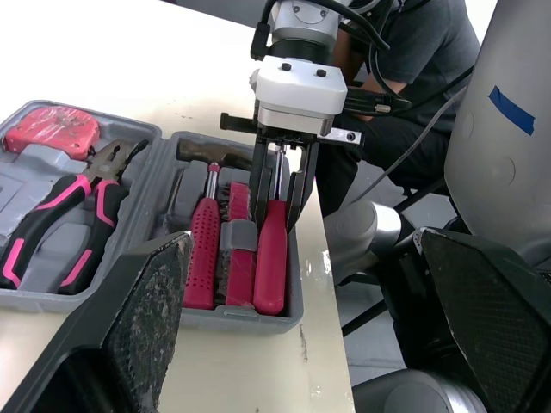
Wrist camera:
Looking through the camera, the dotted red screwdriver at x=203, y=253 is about 9 inches away.
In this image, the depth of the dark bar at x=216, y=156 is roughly 12 inches.
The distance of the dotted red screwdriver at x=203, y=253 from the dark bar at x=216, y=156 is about 4 inches.
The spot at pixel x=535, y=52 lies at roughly 9 inches from the camera.
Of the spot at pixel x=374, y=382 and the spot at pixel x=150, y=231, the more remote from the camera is the spot at pixel x=374, y=382.
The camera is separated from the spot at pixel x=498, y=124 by 9 inches.
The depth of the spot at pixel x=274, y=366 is 8 inches.
